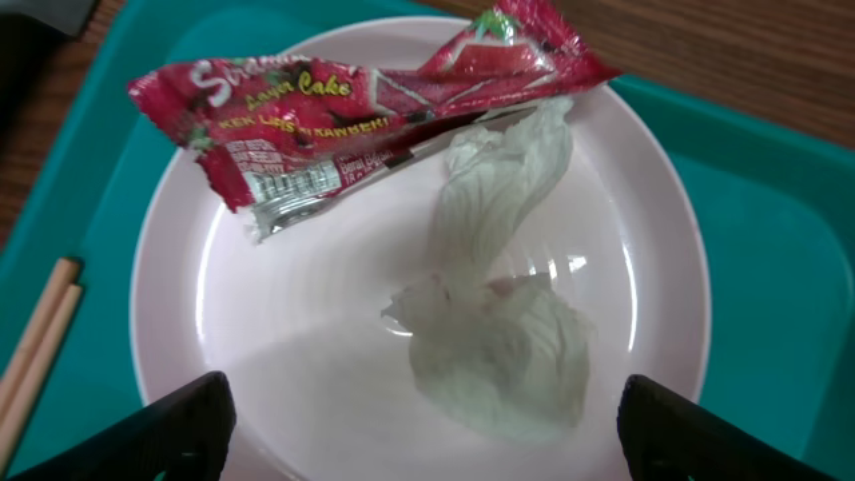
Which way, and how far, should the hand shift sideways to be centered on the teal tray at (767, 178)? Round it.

That's 12 centimeters to the right.

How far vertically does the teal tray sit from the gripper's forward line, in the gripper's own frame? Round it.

Roughly 3 centimeters up.

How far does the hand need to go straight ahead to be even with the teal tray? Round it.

Close to 7 centimeters.

